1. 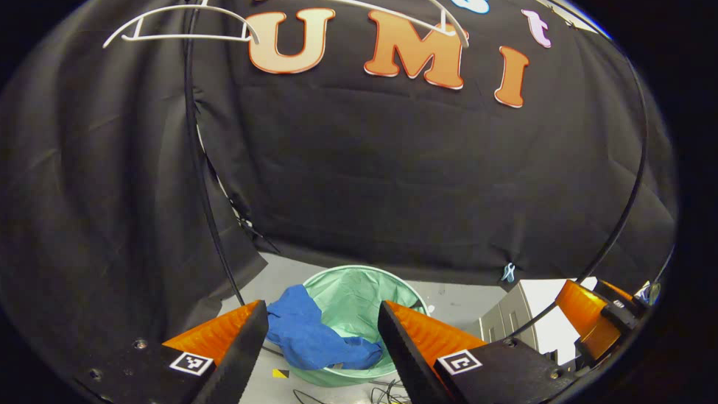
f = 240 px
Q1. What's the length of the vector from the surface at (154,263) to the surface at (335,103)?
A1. The straight-line distance between the surface at (154,263) and the surface at (335,103) is 909 mm.

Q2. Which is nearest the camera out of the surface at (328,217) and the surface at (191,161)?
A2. Between the surface at (328,217) and the surface at (191,161), the one closer to the camera is the surface at (191,161).

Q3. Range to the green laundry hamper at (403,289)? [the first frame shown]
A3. The distance from the camera to the green laundry hamper at (403,289) is 666 mm.

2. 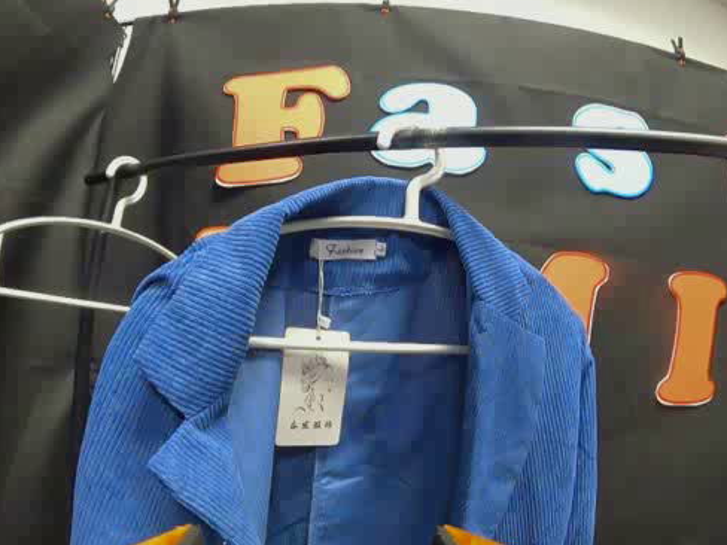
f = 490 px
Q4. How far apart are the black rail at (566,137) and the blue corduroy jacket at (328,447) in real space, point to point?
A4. A straight line from the black rail at (566,137) to the blue corduroy jacket at (328,447) would be 301 mm long.

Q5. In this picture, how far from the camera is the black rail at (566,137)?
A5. The image puts the black rail at (566,137) at a depth of 301 mm.

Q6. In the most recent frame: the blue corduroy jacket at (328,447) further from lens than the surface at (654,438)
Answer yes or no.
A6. no

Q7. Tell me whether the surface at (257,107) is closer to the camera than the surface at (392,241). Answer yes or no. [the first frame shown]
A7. yes

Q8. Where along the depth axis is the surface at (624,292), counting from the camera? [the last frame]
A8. The depth of the surface at (624,292) is 800 mm.

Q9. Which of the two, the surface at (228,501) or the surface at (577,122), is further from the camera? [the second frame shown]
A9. Between the surface at (228,501) and the surface at (577,122), the object deeper in the scene is the surface at (577,122).

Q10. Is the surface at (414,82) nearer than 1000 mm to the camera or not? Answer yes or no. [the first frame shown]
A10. yes

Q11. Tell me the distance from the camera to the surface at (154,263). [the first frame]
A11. Relative to the camera, the surface at (154,263) sits at a depth of 558 mm.

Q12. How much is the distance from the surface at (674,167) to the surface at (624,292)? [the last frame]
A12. Measured point to point, the surface at (674,167) and the surface at (624,292) are 341 mm apart.

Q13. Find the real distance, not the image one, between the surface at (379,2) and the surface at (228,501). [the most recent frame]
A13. The surface at (379,2) and the surface at (228,501) sit about 1266 mm from each other.

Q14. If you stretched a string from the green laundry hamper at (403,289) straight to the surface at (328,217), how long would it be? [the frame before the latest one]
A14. From the green laundry hamper at (403,289) to the surface at (328,217) it is 540 mm.

